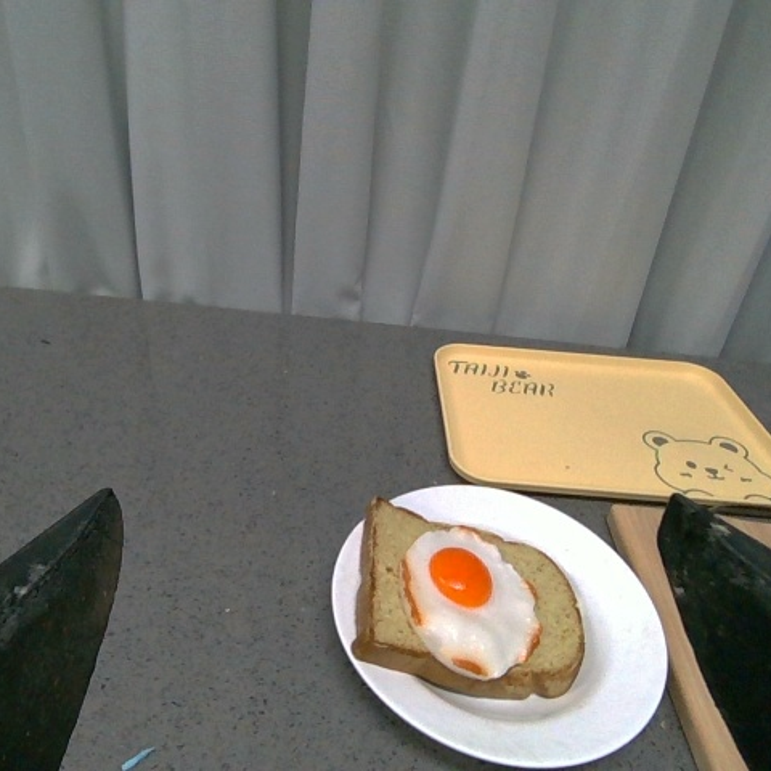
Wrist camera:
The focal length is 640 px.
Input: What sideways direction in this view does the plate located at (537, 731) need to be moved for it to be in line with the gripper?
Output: left
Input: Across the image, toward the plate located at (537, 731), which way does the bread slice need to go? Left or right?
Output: right
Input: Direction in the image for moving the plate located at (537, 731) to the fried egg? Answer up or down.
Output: up
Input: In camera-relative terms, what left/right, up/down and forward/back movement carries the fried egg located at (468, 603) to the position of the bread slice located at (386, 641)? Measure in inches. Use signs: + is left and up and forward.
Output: (+1.9, -0.7, -0.5)
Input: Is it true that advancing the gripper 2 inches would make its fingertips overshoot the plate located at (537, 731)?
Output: no
